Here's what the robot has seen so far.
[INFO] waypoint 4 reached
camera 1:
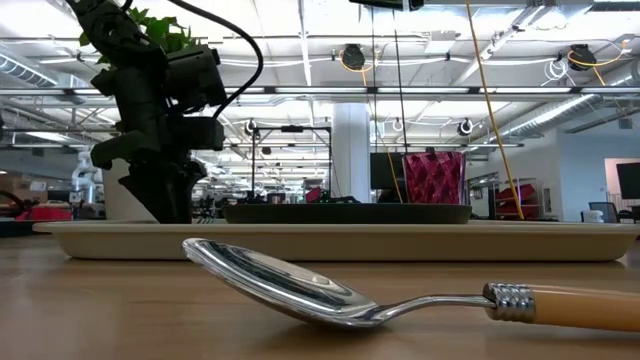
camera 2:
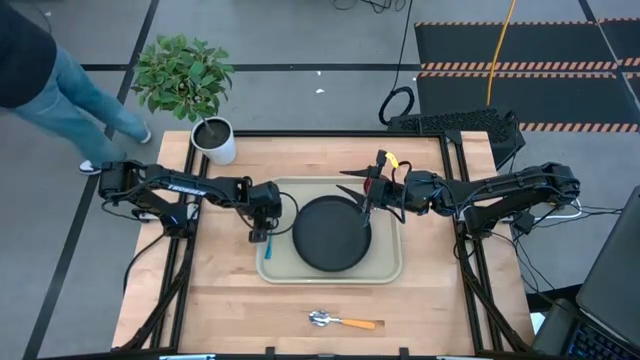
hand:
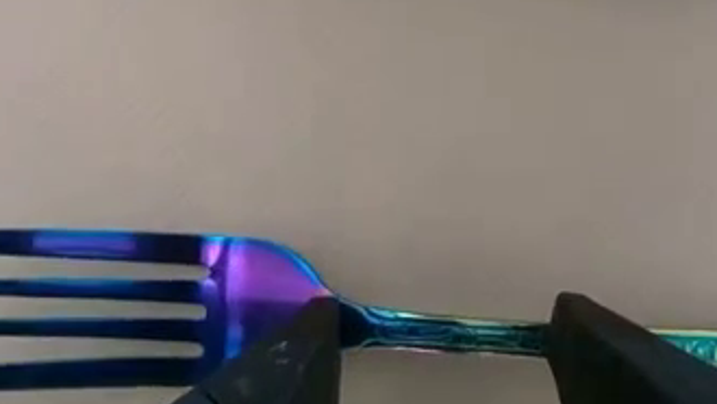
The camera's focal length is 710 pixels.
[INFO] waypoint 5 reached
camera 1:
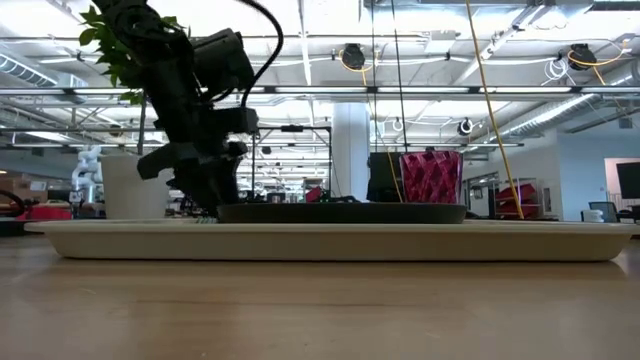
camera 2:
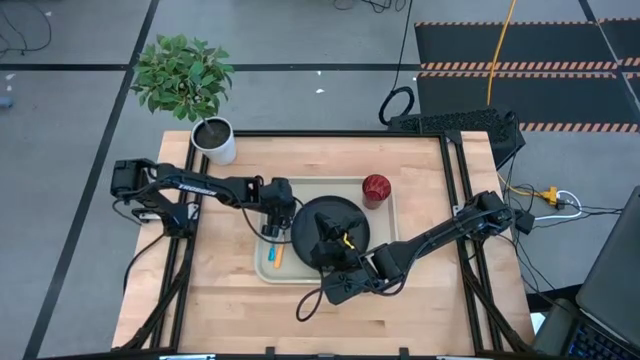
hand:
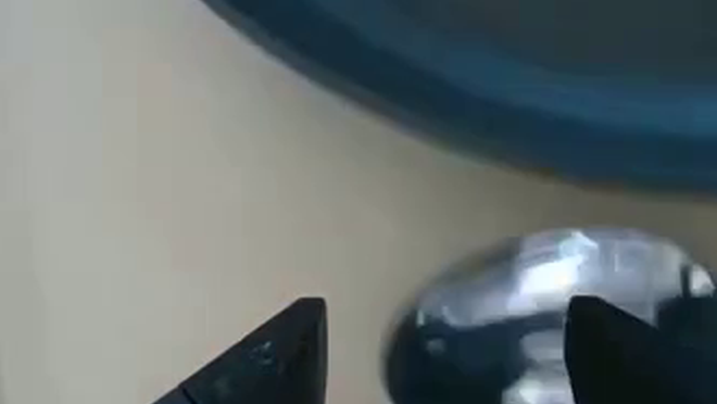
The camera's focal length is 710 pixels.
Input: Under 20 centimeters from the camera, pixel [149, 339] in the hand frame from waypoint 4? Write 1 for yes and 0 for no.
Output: 1
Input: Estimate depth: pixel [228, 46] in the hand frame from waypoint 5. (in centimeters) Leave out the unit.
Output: 15.3
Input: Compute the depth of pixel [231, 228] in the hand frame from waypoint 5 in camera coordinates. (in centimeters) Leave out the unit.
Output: 15.0
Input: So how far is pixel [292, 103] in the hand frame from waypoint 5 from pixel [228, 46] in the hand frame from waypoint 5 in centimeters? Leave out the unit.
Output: 2.0
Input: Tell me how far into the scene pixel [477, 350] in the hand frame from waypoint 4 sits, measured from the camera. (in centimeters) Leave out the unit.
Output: 11.2
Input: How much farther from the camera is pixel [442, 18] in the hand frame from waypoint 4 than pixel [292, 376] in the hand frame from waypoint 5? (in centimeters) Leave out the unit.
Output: 3.2
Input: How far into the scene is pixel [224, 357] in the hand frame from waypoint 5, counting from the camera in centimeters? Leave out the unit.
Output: 8.4
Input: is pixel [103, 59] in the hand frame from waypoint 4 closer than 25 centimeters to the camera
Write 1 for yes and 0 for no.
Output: 1
